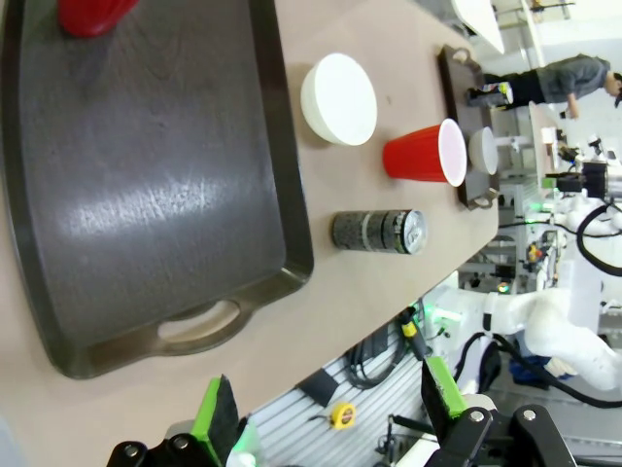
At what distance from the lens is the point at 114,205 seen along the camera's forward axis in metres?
0.26

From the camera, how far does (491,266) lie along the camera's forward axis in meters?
2.40

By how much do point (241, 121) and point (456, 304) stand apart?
829 millimetres

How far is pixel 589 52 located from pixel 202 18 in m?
4.38

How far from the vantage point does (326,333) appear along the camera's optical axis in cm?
45.1

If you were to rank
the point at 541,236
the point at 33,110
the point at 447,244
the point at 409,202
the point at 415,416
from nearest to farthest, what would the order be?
the point at 33,110
the point at 409,202
the point at 447,244
the point at 415,416
the point at 541,236

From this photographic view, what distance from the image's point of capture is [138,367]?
0.28 meters

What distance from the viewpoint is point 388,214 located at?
393 millimetres

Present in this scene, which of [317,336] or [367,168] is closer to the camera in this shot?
[317,336]

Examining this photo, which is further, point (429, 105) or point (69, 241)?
point (429, 105)

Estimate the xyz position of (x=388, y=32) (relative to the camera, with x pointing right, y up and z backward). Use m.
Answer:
(0.138, 0.367, -0.544)

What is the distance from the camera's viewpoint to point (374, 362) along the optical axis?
78.3 centimetres

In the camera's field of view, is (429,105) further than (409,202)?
Yes

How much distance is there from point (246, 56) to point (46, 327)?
32.4 centimetres

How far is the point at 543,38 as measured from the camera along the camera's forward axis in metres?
2.95

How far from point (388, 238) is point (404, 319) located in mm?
491

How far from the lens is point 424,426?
26.05 inches

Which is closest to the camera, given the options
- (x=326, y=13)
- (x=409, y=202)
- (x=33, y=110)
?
(x=33, y=110)

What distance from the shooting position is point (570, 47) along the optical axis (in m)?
2.76

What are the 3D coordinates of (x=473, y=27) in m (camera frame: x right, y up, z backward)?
(0.609, 0.788, -1.052)

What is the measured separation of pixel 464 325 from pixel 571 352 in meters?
0.33

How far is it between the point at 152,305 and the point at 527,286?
8.569ft

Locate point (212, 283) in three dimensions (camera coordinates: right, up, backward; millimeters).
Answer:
(-95, -43, -330)
